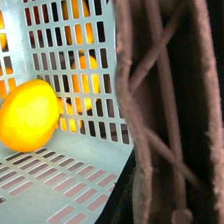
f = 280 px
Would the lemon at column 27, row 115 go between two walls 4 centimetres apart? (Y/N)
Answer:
N
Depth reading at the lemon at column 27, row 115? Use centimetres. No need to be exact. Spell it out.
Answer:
twenty-nine centimetres
